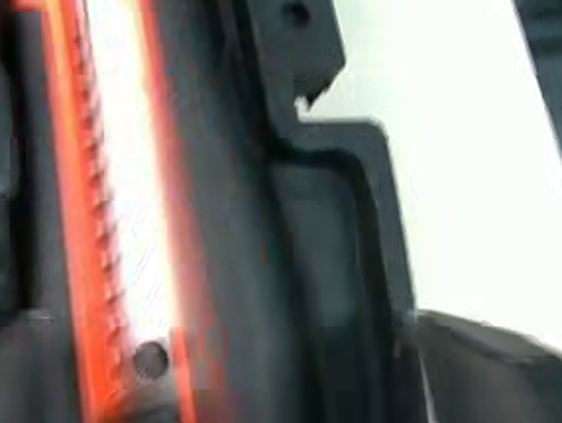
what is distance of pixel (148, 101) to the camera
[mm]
Close to 114 mm.
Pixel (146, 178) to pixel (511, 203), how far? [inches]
It comes to 3 in.
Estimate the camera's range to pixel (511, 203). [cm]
16 cm.
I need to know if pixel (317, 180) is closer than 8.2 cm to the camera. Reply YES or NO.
NO
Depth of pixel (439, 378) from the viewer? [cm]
Roughly 10 cm.
